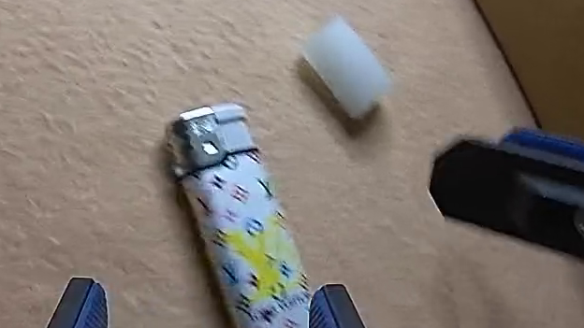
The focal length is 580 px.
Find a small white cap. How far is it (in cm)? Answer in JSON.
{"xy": [343, 60], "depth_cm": 18.0}
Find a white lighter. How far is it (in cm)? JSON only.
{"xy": [223, 178], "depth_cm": 14.6}
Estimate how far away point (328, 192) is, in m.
0.171
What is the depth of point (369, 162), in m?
0.181
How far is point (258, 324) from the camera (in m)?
0.134
